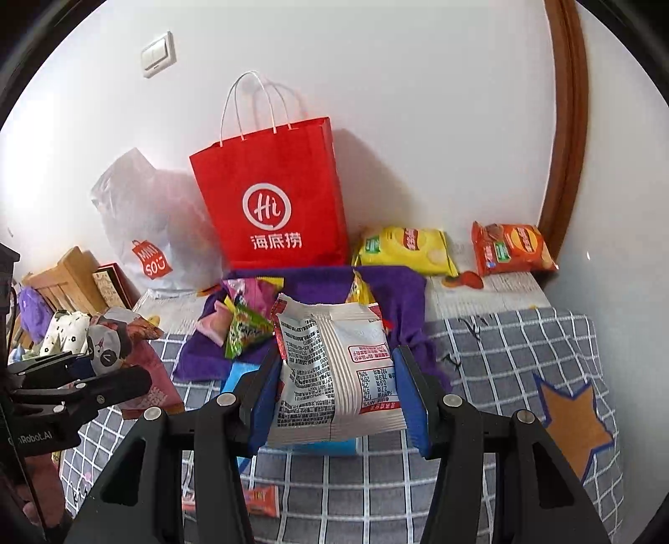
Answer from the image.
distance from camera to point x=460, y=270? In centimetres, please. 45.4
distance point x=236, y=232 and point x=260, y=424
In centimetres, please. 40.9
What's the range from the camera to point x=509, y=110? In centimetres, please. 31.7
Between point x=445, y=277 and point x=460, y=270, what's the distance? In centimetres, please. 4.0
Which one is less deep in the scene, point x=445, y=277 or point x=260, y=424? point x=260, y=424
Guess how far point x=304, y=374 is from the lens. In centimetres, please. 10.1
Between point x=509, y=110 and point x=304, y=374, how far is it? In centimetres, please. 53.4
